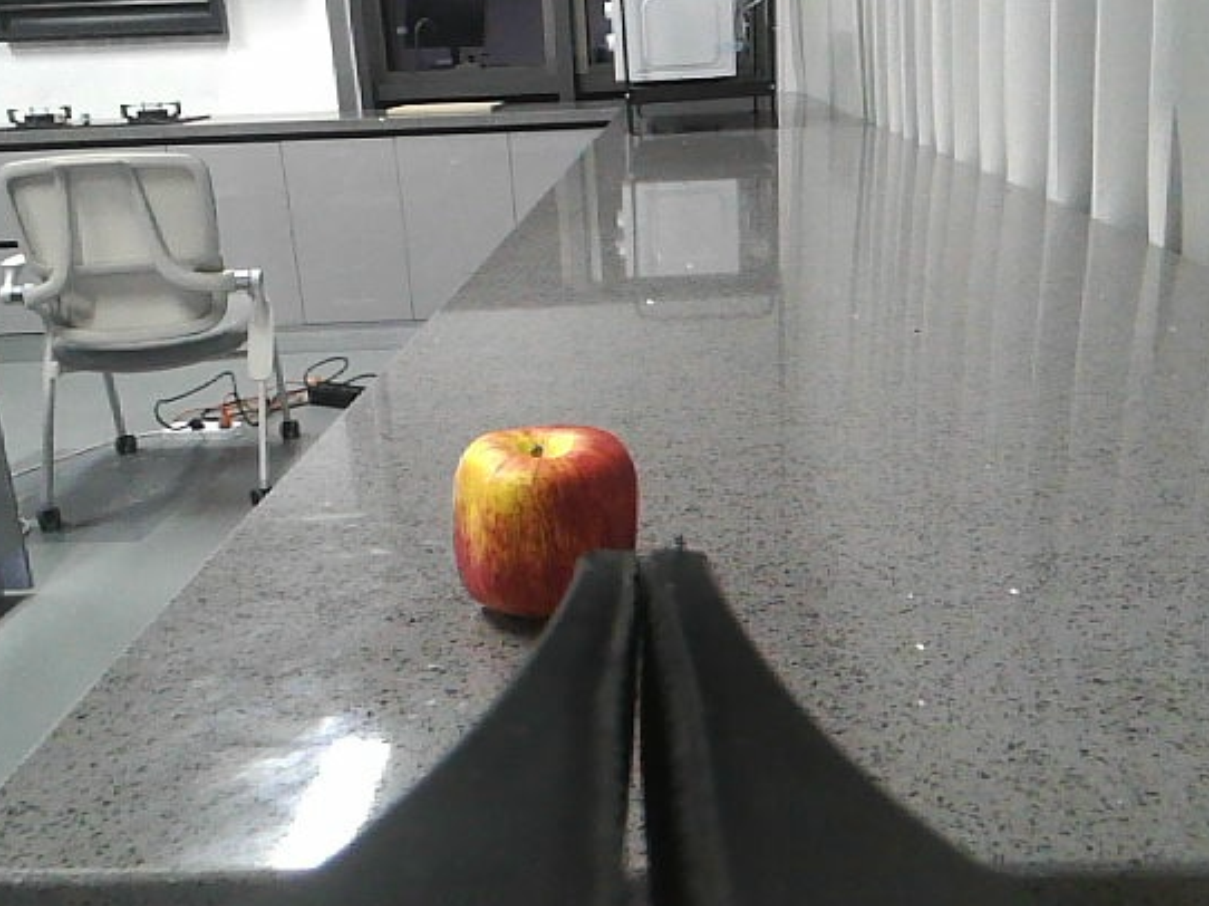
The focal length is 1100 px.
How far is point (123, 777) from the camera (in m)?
0.323
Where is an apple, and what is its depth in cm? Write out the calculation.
Position in the image: (547, 516)
Edge pixels: (453, 522), (636, 522)
Apparent span = 636 - 453 = 183 px
Actual span ≈ 6.8 cm
Depth = focal length × actual span / apparent span = 1100 × 6.8 / 183 = 40.9 cm
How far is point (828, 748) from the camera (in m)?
0.084
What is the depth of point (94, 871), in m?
0.290
